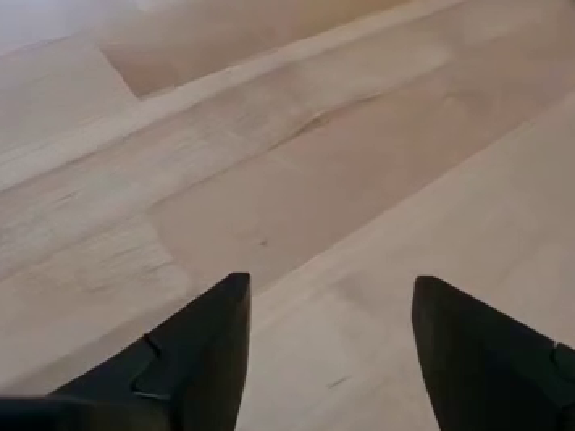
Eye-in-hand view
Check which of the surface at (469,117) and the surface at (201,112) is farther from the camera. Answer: the surface at (469,117)
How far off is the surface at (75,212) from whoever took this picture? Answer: 17.0 cm
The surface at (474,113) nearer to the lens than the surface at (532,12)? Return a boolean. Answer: true
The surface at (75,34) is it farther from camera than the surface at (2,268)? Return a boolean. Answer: true
